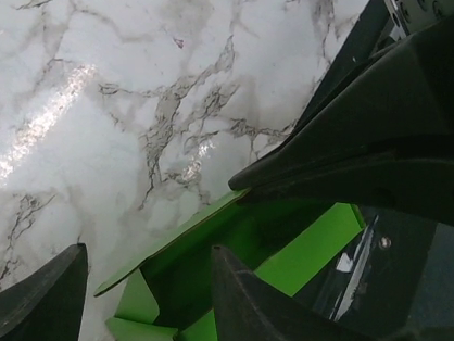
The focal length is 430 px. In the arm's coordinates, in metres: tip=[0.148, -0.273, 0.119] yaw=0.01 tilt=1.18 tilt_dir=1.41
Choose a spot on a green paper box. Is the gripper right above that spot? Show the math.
Green paper box: at (287, 239)
Spot straight below the gripper: (85, 280)
Error right in the picture: about 0.084 m
Error up in the picture: about 0.016 m
Picture right, in the arm's axes = (cos(yaw), sin(yaw)) = (cos(0.01), sin(0.01)) = (1.000, 0.010)
Picture up, in the arm's axes = (-sin(yaw), cos(yaw)) = (-0.010, 1.000)
Move = error right * picture right + error up * picture up = 0.084 * (1.000, 0.010) + 0.016 * (-0.010, 1.000) = (0.084, 0.017) m
Goal = tip + move = (0.148, -0.273) + (0.084, 0.017) = (0.232, -0.256) m
Distance to move = sqrt(0.084^2 + 0.017^2) = 0.086 m
Lined up (within 0.02 m)? 0.086 >= 0.02, so no
